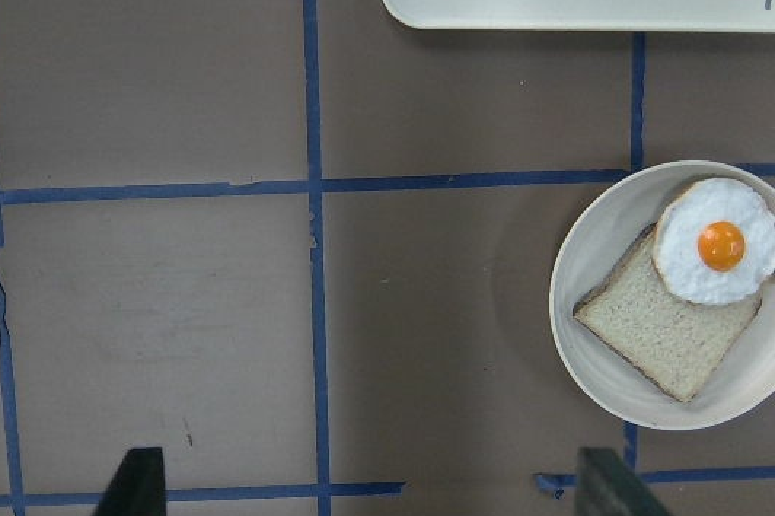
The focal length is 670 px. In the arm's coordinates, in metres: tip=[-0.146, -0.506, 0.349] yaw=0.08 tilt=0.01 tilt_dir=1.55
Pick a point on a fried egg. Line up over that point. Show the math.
Fried egg: pixel (714, 233)
Spot straight below the gripper: (329, 253)
Offset right in the image ≈ 0.274 m
Offset up in the image ≈ 0.015 m
Image right, in the arm's axes = (cos(yaw), sin(yaw)) = (cos(0.08), sin(0.08)) = (0.997, 0.080)
Image up, in the arm's axes = (-sin(yaw), cos(yaw)) = (-0.080, 0.997)
Move = offset right · image right + offset up · image up = 0.274 · (0.997, 0.080) + 0.015 · (-0.080, 0.997) = (0.272, 0.037) m
Goal = tip + move = (-0.146, -0.506) + (0.272, 0.037) = (0.126, -0.469) m
Distance to move = √(0.272² + 0.037²) = 0.275 m
Already lined up (within 0.02 m)? 0.275 ≥ 0.02, so no
